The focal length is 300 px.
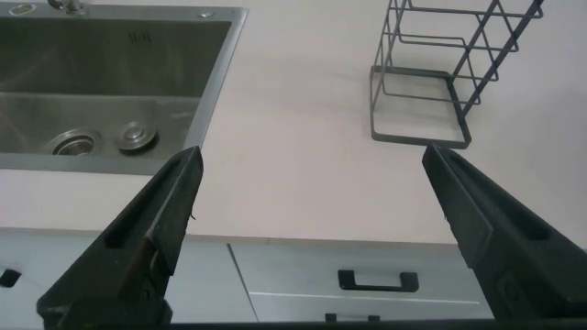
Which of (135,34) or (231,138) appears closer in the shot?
(231,138)

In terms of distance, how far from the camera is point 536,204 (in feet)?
1.006

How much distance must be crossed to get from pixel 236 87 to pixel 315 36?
0.185 m

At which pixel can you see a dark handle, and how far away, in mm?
[378, 288], 394 mm

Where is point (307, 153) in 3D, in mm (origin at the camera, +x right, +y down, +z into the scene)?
(20, -17, 347)

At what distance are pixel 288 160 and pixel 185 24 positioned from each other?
0.388 meters

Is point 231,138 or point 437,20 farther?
point 437,20

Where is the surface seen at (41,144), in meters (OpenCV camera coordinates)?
(-0.507, -0.049, 0.597)

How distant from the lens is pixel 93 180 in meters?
0.327

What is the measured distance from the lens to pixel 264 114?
386mm

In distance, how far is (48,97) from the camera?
26.40 inches

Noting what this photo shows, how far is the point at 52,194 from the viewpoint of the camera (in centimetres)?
31.7

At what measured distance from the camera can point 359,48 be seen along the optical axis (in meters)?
0.484

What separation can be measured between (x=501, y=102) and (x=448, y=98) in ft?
0.250

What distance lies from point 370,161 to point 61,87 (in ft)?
2.322

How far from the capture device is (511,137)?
364mm

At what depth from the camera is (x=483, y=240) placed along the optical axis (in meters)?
0.087

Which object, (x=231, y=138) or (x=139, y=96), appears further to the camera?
(x=139, y=96)
